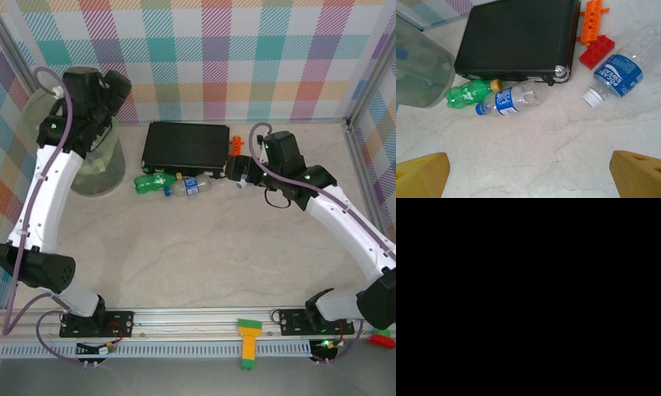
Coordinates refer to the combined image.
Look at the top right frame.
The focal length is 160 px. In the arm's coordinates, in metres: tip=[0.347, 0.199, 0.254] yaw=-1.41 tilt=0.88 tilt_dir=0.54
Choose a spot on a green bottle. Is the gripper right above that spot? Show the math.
Green bottle: pixel (471, 93)
Where the gripper would land: (582, 157)
Gap right in the image ≈ -0.226 m
Gap up in the image ≈ 0.145 m
Image right, in the arm's axes = (cos(yaw), sin(yaw)) = (cos(-1.41), sin(-1.41)) = (0.160, -0.987)
Image up, in the arm's axes = (-sin(yaw), cos(yaw)) = (0.987, 0.160)
Move = gap right × image right + gap up × image up = -0.226 × (0.160, -0.987) + 0.145 × (0.987, 0.160) = (0.107, 0.246) m
Target = tip + move = (0.347, 0.199) + (0.107, 0.246) = (0.454, 0.445) m
Distance to move = √(0.107² + 0.246²) = 0.268 m
Lined up (within 0.02 m)? 0.268 ≥ 0.02, so no
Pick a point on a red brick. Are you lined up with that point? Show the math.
Red brick: pixel (597, 51)
Where the gripper would land: (582, 157)
Gap right in the image ≈ 0.055 m
Gap up in the image ≈ 0.196 m
Image right, in the arm's axes = (cos(yaw), sin(yaw)) = (cos(-1.41), sin(-1.41)) = (0.160, -0.987)
Image up, in the arm's axes = (-sin(yaw), cos(yaw)) = (0.987, 0.160)
Move = gap right × image right + gap up × image up = 0.055 × (0.160, -0.987) + 0.196 × (0.987, 0.160) = (0.202, -0.023) m
Target = tip + move = (0.347, 0.199) + (0.202, -0.023) = (0.549, 0.176) m
Distance to move = √(0.202² + (-0.023)²) = 0.203 m
Lined up (within 0.02 m)? 0.203 ≥ 0.02, so no
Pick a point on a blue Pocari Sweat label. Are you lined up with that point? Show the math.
Blue Pocari Sweat label: pixel (615, 76)
Where the gripper would land: (582, 157)
Gap right in the image ≈ 0.072 m
Gap up in the image ≈ 0.118 m
Image right, in the arm's axes = (cos(yaw), sin(yaw)) = (cos(-1.41), sin(-1.41)) = (0.160, -0.987)
Image up, in the arm's axes = (-sin(yaw), cos(yaw)) = (0.987, 0.160)
Move = gap right × image right + gap up × image up = 0.072 × (0.160, -0.987) + 0.118 × (0.987, 0.160) = (0.128, -0.052) m
Target = tip + move = (0.347, 0.199) + (0.128, -0.052) = (0.475, 0.147) m
Distance to move = √(0.128² + (-0.052)²) = 0.138 m
Lined up (within 0.02 m)? 0.138 ≥ 0.02, so no
